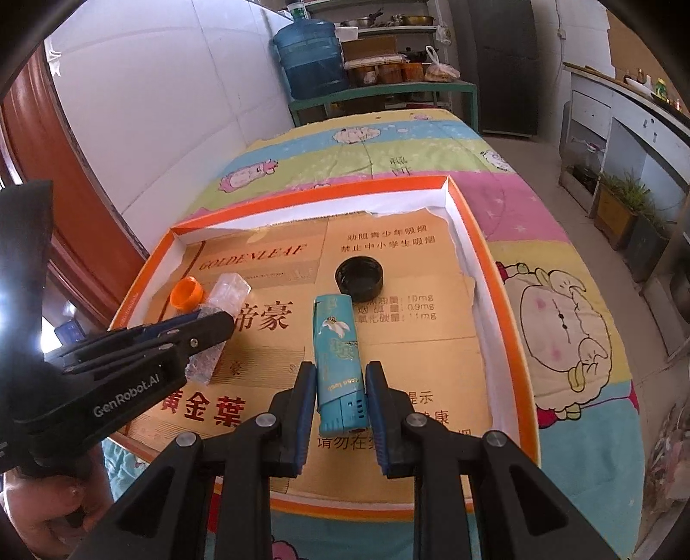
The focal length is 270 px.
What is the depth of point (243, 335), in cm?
17.1
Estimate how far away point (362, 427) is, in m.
0.106
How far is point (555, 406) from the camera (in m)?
0.102
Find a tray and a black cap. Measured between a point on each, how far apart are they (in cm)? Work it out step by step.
Tray: pixel (500, 302), depth ≈ 11.9 cm
Black cap: pixel (360, 278), depth ≈ 16.6 cm
Difference across the image ≈ 7.1 cm
Depth difference = 16.6 - 11.9 = 4.7 cm
Total distance = sqrt(difference across the image^2 + depth difference^2) = sqrt(7.1^2 + 4.7^2) = 8.5 cm
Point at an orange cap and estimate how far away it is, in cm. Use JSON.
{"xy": [186, 293], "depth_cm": 20.1}
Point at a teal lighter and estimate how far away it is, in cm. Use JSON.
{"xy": [339, 353], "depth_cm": 12.5}
